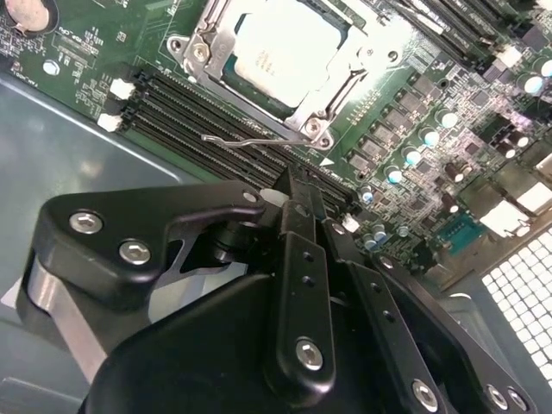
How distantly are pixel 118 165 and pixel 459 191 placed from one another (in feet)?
0.675

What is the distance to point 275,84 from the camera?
17.3cm

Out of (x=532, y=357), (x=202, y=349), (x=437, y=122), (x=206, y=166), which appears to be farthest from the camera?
(x=206, y=166)

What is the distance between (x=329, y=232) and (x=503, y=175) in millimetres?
140

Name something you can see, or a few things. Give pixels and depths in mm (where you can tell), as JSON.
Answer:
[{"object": "cpu cover", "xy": [203, 52], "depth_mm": 168}, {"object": "thin wire locking lever", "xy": [268, 141]}]

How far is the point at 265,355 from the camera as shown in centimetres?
6.4

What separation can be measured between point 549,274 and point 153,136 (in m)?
0.221

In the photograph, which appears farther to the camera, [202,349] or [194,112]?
[194,112]

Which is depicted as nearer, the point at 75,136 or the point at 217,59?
the point at 217,59

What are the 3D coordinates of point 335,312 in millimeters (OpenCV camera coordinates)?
(16, 27, 88)

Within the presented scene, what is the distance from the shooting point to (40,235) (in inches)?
2.64

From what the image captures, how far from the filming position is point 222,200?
0.332ft

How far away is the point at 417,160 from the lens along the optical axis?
19.2 centimetres

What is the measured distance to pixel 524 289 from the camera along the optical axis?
0.575 ft

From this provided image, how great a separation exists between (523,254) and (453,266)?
4.2 cm

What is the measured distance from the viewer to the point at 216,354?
0.203 ft

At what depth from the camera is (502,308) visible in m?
0.181

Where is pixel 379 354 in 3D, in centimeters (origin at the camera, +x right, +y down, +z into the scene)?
(2.2, 3.1, 7.2)
